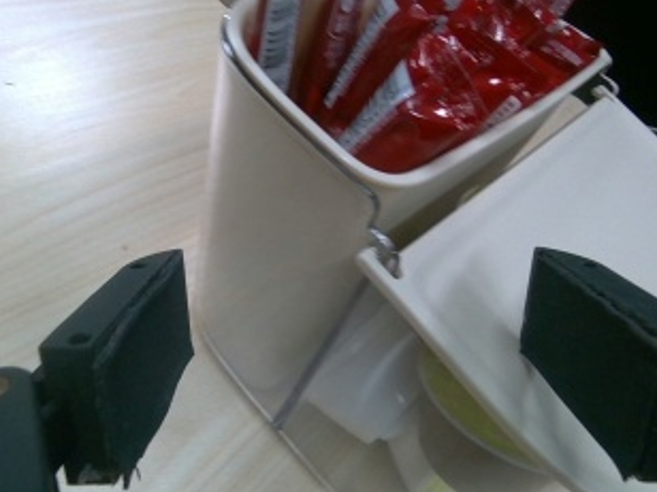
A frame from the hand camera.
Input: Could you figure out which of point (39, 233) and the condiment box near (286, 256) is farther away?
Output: Point (39, 233)
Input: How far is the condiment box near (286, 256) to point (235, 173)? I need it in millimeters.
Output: 27 millimeters
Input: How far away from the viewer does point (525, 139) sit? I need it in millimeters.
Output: 148 millimeters
